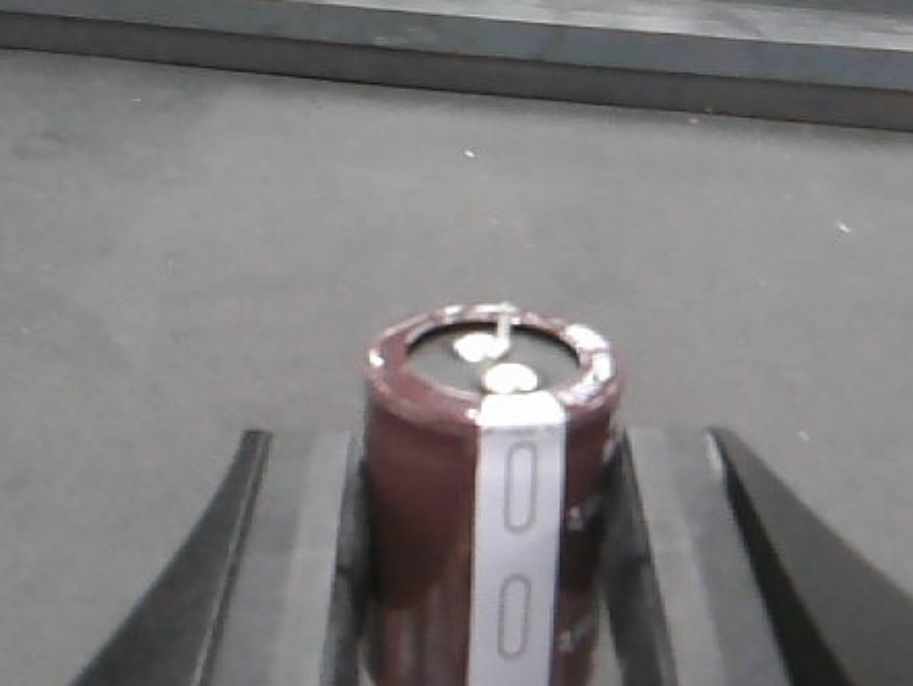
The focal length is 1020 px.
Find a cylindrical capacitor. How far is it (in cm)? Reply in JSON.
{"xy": [490, 395], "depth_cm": 10.9}
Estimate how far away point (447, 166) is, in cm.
84.9
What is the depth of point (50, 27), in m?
0.987
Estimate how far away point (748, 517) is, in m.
0.097
